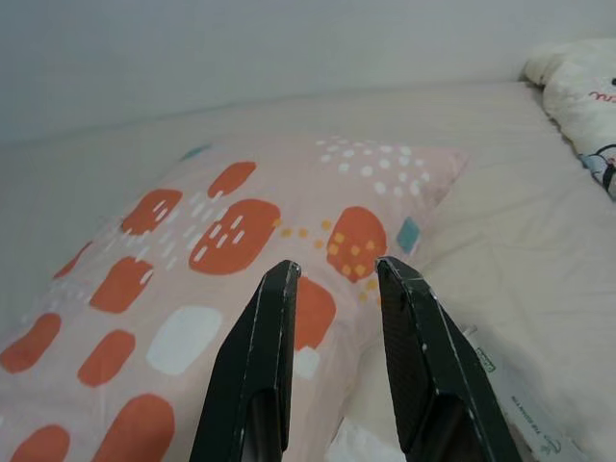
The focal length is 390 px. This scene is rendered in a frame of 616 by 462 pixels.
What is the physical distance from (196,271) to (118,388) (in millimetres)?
107

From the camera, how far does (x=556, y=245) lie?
525mm

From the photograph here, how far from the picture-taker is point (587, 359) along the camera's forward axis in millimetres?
420

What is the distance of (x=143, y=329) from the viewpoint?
12.73 inches

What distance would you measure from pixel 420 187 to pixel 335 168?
97 mm

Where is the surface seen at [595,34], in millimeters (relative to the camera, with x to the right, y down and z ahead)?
(596, -416, 841)

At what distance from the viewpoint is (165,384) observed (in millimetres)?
291

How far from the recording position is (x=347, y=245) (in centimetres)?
36.7

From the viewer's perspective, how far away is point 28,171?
782 mm

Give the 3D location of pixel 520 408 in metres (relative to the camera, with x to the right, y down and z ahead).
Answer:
(0.190, 0.162, 0.364)

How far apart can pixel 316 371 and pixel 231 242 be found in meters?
0.14

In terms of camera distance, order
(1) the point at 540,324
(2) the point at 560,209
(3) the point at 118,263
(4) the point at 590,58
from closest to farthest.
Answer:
(3) the point at 118,263 < (1) the point at 540,324 < (2) the point at 560,209 < (4) the point at 590,58

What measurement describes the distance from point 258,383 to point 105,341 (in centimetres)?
31.2

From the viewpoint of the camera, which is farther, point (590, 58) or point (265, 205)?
point (590, 58)

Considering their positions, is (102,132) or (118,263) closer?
(118,263)

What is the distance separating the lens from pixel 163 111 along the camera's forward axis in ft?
2.73

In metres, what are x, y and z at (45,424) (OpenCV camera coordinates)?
(-0.197, 0.143, 0.294)

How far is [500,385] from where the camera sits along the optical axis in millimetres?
377

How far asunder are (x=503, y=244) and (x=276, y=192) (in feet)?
1.05

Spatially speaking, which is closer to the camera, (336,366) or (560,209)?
(336,366)

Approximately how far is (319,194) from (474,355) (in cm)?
32.6

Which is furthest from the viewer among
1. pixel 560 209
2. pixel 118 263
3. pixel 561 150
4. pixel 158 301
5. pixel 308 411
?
pixel 561 150

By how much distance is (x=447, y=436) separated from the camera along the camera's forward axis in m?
0.07
